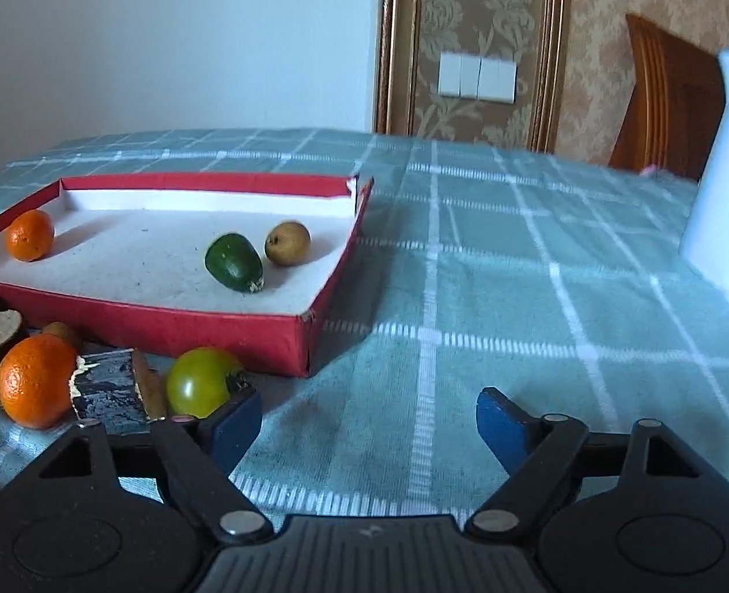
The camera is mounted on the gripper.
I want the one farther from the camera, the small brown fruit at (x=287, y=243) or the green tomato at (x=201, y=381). The small brown fruit
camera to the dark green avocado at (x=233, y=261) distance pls 24.1 centimeters
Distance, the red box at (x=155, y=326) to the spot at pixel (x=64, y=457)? 12.2 centimeters
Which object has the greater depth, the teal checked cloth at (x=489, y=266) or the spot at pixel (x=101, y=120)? The spot at pixel (x=101, y=120)
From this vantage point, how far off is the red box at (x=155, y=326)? 18.5 centimeters
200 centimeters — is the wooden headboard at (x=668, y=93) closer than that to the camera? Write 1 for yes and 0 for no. 1
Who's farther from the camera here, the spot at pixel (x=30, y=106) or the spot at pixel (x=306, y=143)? The spot at pixel (x=30, y=106)
